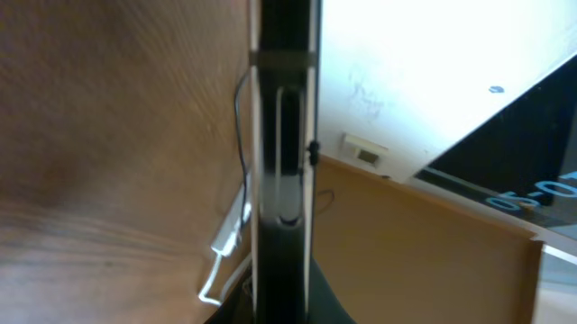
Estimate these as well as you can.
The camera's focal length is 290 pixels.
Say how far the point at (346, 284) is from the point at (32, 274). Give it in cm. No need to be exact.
77

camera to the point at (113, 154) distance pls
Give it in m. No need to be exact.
0.22

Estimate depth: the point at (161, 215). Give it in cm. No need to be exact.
33

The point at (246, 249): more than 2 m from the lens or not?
no

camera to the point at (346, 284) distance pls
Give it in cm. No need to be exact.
83

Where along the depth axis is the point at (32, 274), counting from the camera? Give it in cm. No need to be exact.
20

